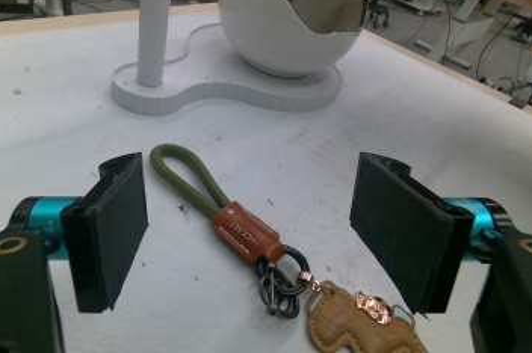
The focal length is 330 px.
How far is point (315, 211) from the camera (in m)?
0.214
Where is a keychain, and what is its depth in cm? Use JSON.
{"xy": [355, 322], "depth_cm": 15.7}
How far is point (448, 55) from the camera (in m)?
2.761
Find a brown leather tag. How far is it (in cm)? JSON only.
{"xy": [250, 236], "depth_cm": 17.2}
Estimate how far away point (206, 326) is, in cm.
14.6
